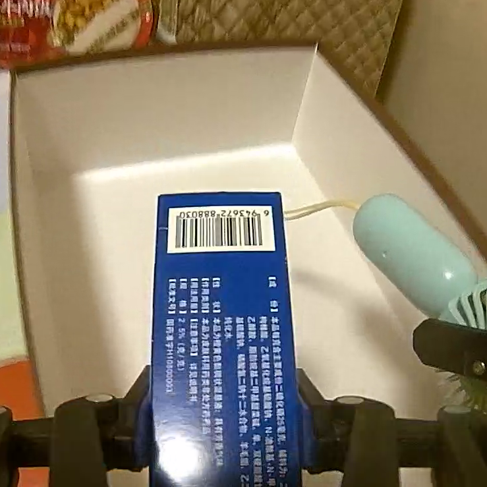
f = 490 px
- max dimension of the barcode near column 200, row 228: 3.0 cm.
